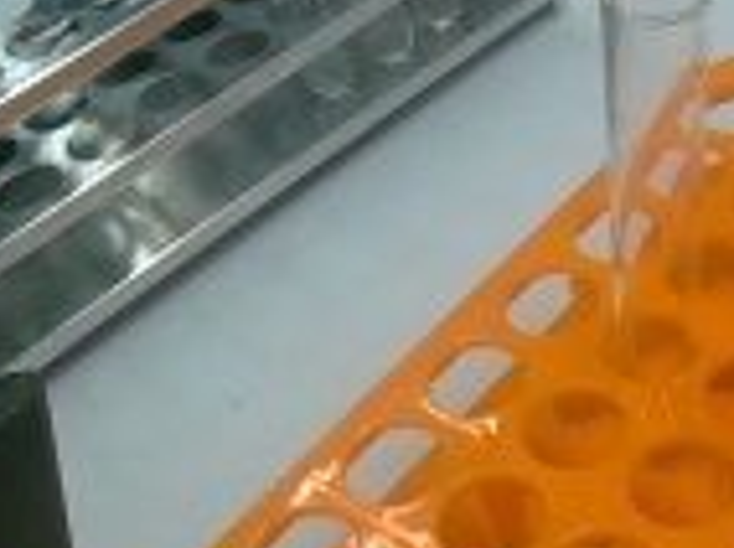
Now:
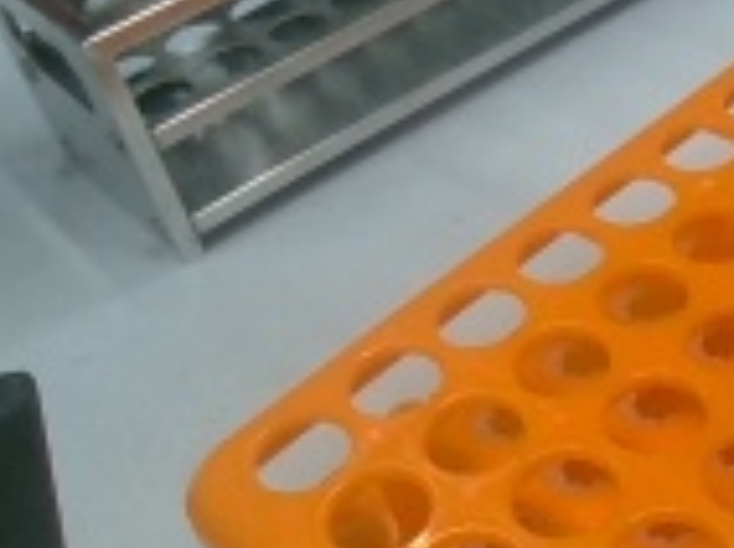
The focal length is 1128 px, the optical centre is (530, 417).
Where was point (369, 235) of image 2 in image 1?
[136, 430]
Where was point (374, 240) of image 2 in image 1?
[142, 437]
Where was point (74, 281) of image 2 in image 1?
out of view
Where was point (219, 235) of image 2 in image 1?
out of view
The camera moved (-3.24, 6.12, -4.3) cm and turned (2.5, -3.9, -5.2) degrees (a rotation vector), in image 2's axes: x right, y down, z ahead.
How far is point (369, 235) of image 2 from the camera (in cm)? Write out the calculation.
In image 1: (136, 430)
Lens distortion: small
Without the rotation = (136, 430) rotated by (-2.5, 3.9, 5.2) degrees = (218, 447)
Shift in y = 447 − 235 = 212 px
Pixels from centre = 447 − 417 = 30 px
Depth = (focal length × move down − pixels from centre × move ahead) ÷ shift = (1128 × 6.12 − 30 × (-4.3)) ÷ 212 = (6903.36 − (-129)) ÷ 212 = 7032.36 ÷ 212 = 33.2 cm
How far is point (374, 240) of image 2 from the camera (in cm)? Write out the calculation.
In image 1: (142, 437)
Lens distortion: small
Without the rotation = (142, 437) rotated by (-2.5, 3.9, 5.2) degrees = (223, 454)
Shift in y = 454 − 240 = 214 px
Pixels from centre = 454 − 417 = 37 px
Depth = (focal length × move down − pixels from centre × move ahead) ÷ shift = (1128 × 6.12 − 37 × (-4.3)) ÷ 214 = (6903.36 − (-159.1)) ÷ 214 = 7062.46 ÷ 214 = 33.0 cm
